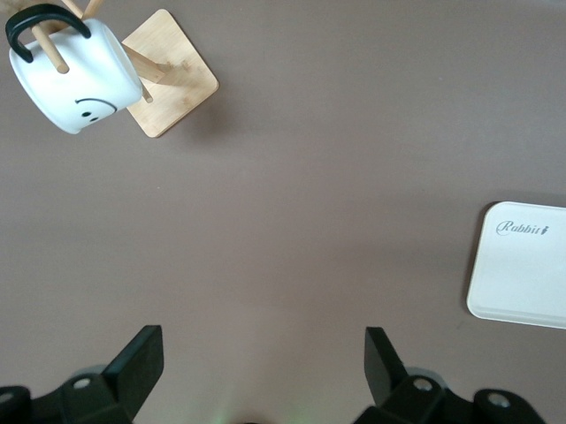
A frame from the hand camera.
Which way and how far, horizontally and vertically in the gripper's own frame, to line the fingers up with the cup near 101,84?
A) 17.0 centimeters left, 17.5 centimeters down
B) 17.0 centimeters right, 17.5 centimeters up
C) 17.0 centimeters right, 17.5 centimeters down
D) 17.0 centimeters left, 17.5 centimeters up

D

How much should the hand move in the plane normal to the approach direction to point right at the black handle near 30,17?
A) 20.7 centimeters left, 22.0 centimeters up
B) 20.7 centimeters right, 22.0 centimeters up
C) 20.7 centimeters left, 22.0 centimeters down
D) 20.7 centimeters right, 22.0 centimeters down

A

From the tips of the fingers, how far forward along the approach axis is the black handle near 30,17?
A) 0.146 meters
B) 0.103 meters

A

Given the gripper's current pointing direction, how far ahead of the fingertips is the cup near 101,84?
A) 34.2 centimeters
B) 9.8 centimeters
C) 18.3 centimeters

C

